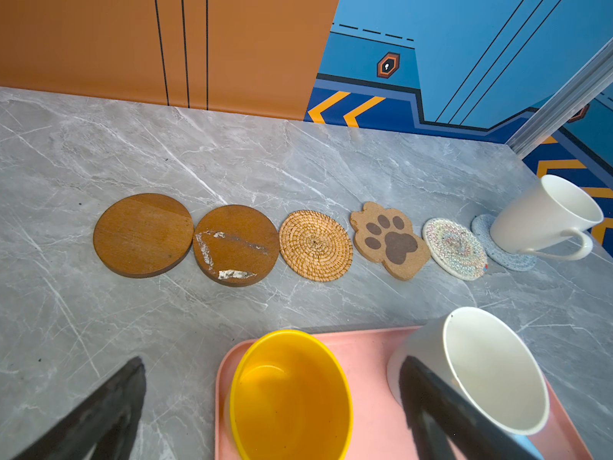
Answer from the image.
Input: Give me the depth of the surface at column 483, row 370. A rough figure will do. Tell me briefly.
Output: Maybe 26 centimeters.
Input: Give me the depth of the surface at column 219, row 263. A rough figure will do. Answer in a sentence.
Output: That's 29 centimeters.
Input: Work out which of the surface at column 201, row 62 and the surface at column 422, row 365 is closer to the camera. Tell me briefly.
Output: Should be the surface at column 422, row 365.
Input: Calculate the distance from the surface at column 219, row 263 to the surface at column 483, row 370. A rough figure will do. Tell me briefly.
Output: Around 28 centimeters.
